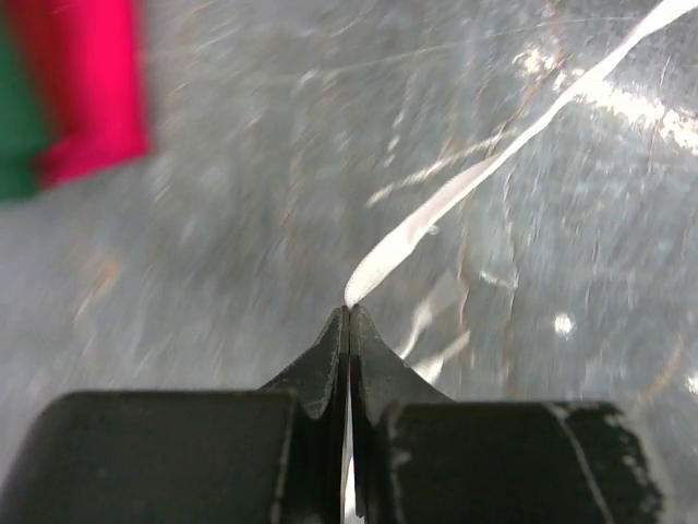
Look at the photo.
Next: the spot at pixel (653, 360) or the spot at pixel (208, 368), which is closer to the camera? The spot at pixel (653, 360).
In terms of distance to the camera, which is greater: the spot at pixel (452, 39) or the spot at pixel (412, 325)? The spot at pixel (412, 325).
What's the depth to the spot at pixel (435, 362)? Roughly 0.200 metres.
From the camera, how far is the spot at pixel (311, 122)? Roughly 0.182 metres.
How far does the spot at pixel (650, 32) lie from the point of view of this shot? Roughly 0.159 metres.
Distance from the spot at pixel (650, 32) to the spot at pixel (412, 325)? Roughly 0.149 metres.
